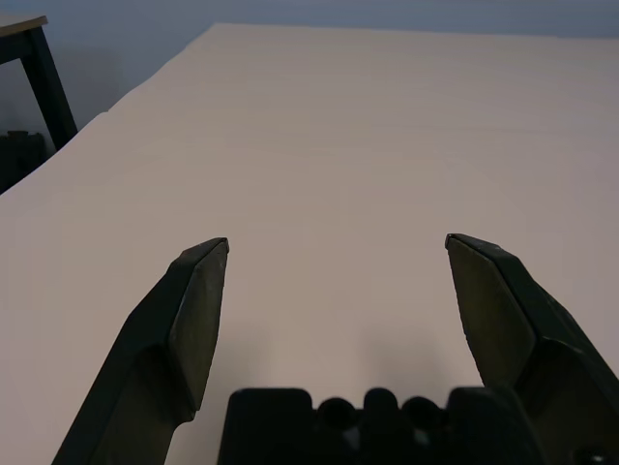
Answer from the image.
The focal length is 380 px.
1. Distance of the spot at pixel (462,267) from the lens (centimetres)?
Looks like 11.2 centimetres.
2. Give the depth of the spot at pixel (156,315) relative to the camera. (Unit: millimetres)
It's about 81 millimetres away.
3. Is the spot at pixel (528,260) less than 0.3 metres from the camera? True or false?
True.
